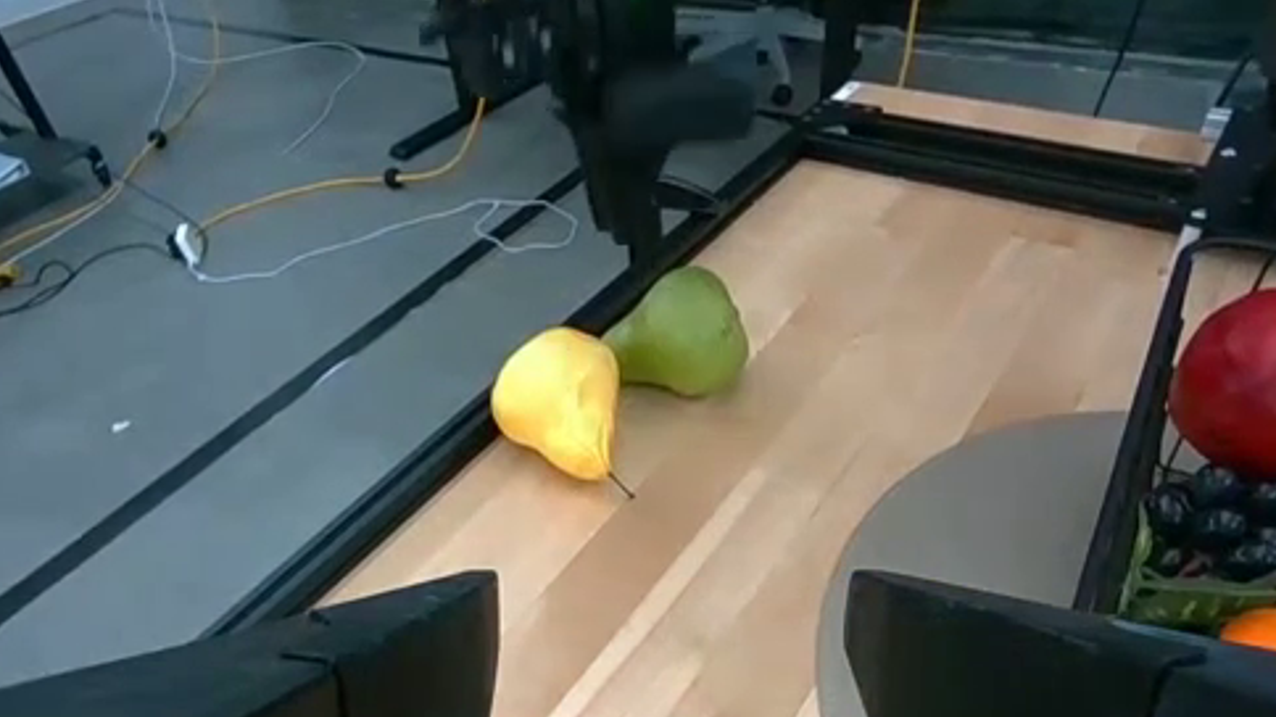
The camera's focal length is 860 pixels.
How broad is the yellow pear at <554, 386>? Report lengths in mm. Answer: around 76 millimetres
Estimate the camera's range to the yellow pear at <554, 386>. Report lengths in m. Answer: around 0.510 metres
